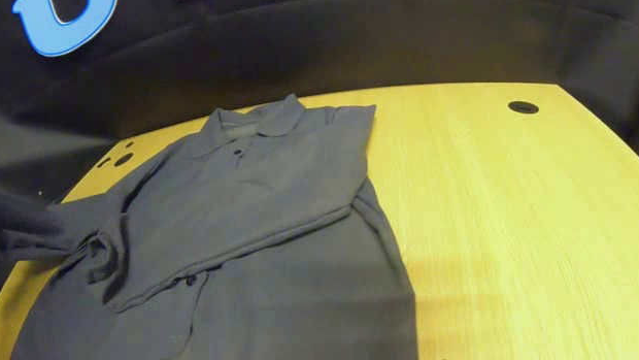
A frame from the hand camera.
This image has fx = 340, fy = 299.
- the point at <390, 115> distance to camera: 21.0 inches
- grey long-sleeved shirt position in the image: <275, 261>
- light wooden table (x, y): <574, 261>
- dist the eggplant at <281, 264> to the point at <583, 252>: not in this picture
